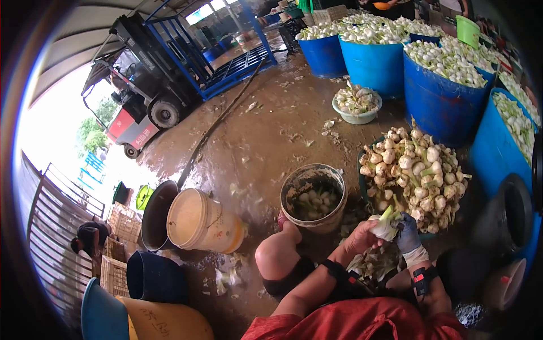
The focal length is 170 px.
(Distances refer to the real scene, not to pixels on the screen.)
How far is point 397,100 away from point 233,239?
137.7cm

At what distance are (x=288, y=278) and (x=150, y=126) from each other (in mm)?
2855

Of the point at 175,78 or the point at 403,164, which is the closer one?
the point at 403,164

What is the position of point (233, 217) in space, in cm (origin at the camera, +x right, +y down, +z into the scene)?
(-28.6, 25.7, 94.1)

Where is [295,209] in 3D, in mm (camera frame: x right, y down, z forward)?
(61, 176, 816)

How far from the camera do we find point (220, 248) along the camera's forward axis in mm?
774

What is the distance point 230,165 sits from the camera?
1.242 meters

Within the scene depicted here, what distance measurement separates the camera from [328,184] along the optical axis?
2.545ft

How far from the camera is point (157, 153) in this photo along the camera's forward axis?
1989 mm

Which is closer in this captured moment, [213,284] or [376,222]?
[376,222]

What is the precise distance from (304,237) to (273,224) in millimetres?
190

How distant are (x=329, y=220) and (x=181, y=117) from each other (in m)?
2.491

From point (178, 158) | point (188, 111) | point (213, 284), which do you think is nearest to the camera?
point (213, 284)

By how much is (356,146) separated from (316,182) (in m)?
0.358

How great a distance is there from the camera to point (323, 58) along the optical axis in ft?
4.181

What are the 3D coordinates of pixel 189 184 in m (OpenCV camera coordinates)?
(-0.799, 0.104, 1.319)

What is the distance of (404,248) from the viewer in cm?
33.3

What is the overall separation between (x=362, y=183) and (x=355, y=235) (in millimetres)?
320

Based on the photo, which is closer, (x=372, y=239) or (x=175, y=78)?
(x=372, y=239)

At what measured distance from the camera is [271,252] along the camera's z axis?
39.1 centimetres

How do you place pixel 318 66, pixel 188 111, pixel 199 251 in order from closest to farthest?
pixel 199 251 < pixel 318 66 < pixel 188 111

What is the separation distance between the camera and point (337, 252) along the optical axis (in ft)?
1.310

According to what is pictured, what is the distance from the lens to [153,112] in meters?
1.889
